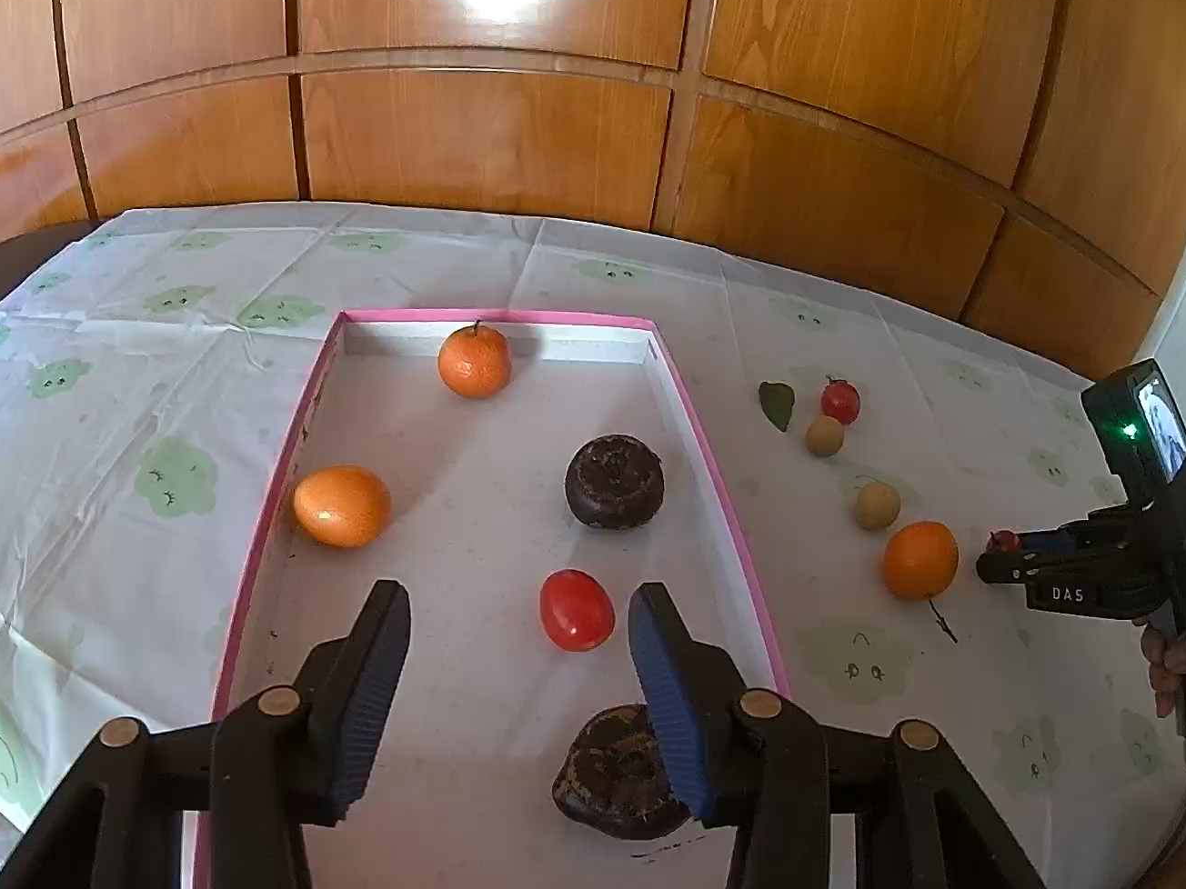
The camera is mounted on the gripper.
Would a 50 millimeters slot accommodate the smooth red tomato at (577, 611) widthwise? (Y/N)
Y
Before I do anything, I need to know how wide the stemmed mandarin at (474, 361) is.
about 39 millimeters
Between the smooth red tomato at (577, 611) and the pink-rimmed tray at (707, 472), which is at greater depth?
the pink-rimmed tray
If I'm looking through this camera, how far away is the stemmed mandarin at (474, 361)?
about 282 millimeters
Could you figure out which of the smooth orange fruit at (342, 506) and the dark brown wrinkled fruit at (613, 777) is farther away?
the smooth orange fruit
